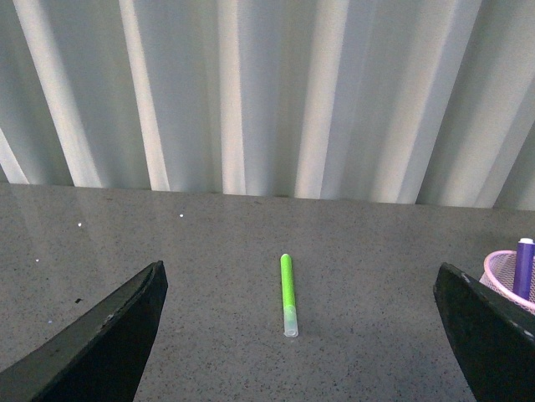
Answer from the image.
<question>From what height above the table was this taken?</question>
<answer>The camera is at 33.5cm.</answer>
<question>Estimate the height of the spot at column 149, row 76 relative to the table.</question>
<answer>Its height is 22.5cm.</answer>
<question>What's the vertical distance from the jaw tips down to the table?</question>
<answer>The tips are 26.4cm up.</answer>
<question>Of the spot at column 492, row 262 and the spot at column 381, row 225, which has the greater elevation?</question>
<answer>It's the spot at column 492, row 262.</answer>
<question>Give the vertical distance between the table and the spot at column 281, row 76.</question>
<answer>It's 22.7cm up.</answer>
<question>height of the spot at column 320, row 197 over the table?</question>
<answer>Its height is 0.0cm.</answer>
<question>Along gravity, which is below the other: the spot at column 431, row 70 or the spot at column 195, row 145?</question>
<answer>The spot at column 195, row 145 is lower.</answer>
